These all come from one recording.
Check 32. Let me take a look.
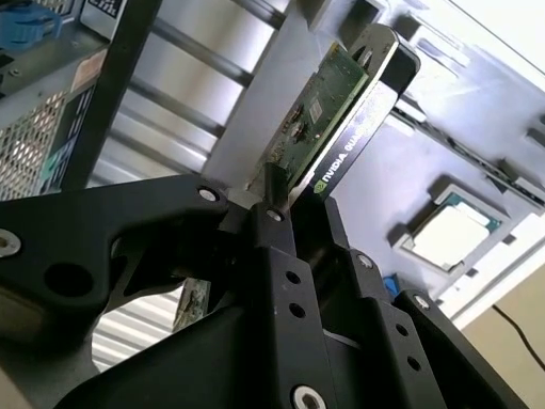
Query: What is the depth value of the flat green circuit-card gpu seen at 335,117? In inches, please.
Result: Around 5.1 inches.
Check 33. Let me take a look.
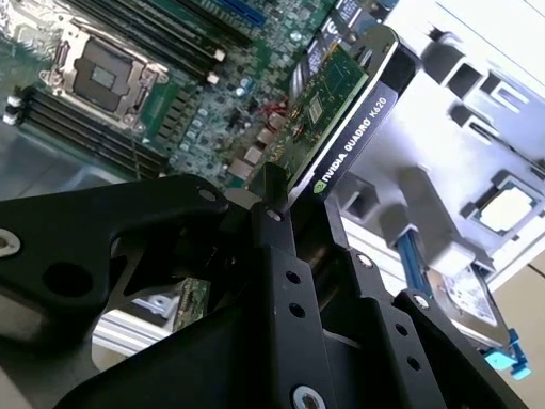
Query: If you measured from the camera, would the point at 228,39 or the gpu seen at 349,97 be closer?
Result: The gpu seen at 349,97.
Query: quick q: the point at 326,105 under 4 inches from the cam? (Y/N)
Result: N.
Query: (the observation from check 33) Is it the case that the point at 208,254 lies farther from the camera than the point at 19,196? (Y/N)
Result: N.
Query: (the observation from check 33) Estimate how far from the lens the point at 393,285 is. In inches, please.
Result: Around 20.9 inches.
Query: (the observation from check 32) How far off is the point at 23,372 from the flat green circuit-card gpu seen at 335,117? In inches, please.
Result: Around 4.0 inches.
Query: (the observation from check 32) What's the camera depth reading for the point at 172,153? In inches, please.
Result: Around 11.5 inches.
